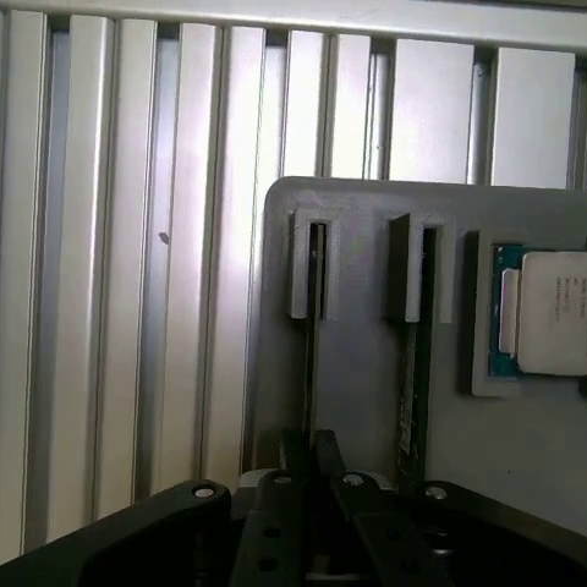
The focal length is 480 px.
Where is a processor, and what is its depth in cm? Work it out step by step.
Position in the image: (569, 312)
Edges: (563, 376), (568, 251)
Apparent span = sqrt((568 - 563)**2 + (376 - 251)**2) = 125 px
Actual span ~ 4.3 cm
Depth = focal length * actual span / apparent span = 480 * 4.3 / 125 = 16.5 cm
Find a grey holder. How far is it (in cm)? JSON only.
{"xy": [357, 307], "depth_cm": 17.5}
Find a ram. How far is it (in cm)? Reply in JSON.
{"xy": [310, 366], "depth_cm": 17.1}
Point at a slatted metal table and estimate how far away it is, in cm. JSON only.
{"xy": [126, 307], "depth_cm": 18.0}
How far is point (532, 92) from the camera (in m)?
0.18
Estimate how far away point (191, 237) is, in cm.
18.0
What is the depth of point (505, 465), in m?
0.18
